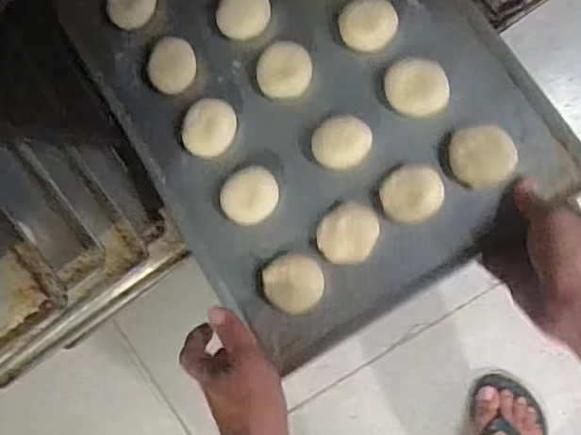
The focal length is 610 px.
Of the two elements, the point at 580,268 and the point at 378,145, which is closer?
the point at 580,268

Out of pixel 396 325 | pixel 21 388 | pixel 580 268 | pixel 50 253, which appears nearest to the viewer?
pixel 580 268

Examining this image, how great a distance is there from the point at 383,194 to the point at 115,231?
24.7 cm

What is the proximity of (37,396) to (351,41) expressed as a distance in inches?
34.35

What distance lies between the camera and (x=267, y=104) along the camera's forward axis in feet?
1.844

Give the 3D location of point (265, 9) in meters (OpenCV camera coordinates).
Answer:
(-0.023, -0.188, 0.549)

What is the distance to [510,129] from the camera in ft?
1.636

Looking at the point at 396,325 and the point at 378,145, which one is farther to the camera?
the point at 396,325

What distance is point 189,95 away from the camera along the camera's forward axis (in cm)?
57.1

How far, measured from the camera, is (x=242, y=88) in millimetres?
566

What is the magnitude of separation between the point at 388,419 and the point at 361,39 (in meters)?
0.641

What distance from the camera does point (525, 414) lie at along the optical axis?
88.1 cm

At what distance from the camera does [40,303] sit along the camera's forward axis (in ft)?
1.366

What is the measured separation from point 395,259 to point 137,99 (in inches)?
11.25

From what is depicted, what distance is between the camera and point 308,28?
1.839ft

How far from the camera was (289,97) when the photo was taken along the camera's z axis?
21.63 inches

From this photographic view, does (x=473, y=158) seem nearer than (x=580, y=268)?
No

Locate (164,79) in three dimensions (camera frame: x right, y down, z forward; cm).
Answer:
(-11.8, -12.9, 56.8)

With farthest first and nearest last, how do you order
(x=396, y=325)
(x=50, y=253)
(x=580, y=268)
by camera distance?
(x=396, y=325), (x=50, y=253), (x=580, y=268)

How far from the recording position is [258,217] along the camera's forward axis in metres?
0.542

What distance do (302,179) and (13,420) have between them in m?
0.826

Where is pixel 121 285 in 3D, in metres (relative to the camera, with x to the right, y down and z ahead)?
(-0.207, 0.083, 0.742)

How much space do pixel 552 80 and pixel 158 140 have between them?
1.959ft
